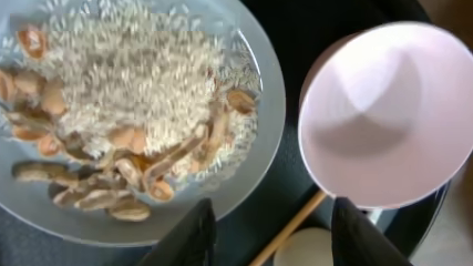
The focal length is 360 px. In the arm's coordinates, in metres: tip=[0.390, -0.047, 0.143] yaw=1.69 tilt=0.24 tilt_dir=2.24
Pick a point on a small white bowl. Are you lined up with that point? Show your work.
Small white bowl: pixel (392, 121)
Going straight down, the gripper lands at: (228, 70)
Error right in the picture ≈ 0.121 m
Error up in the picture ≈ -0.048 m
Picture right, in the arm's axes = (cos(yaw), sin(yaw)) = (cos(1.69), sin(1.69)) = (-0.119, 0.993)
Picture up, in the arm's axes = (-sin(yaw), cos(yaw)) = (-0.993, -0.119)
Move = error right × picture right + error up × picture up = 0.121 × (-0.119, 0.993) + (-0.048) × (-0.993, -0.119) = (0.033, 0.126) m
Goal = tip + move = (0.390, -0.047) + (0.033, 0.126) = (0.423, 0.079) m
Distance to move = √(0.033² + 0.126²) = 0.130 m
Lined up (within 0.02 m)? 0.130 ≥ 0.02, so no
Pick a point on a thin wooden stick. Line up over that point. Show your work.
Thin wooden stick: pixel (281, 235)
Going straight down, the gripper lands at: (228, 70)
Error right in the picture ≈ 0.038 m
Error up in the picture ≈ -0.143 m
Picture right, in the arm's axes = (cos(yaw), sin(yaw)) = (cos(1.69), sin(1.69)) = (-0.119, 0.993)
Picture up, in the arm's axes = (-sin(yaw), cos(yaw)) = (-0.993, -0.119)
Move = error right × picture right + error up × picture up = 0.038 × (-0.119, 0.993) + (-0.143) × (-0.993, -0.119) = (0.137, 0.055) m
Goal = tip + move = (0.390, -0.047) + (0.137, 0.055) = (0.527, 0.008) m
Distance to move = √(0.137² + 0.055²) = 0.148 m
Lined up already (within 0.02 m)? 0.148 ≥ 0.02, so no
